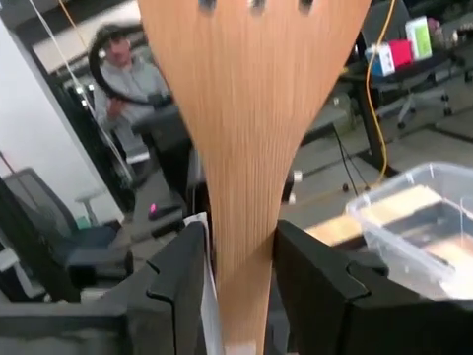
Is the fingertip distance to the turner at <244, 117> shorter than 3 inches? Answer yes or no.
Yes
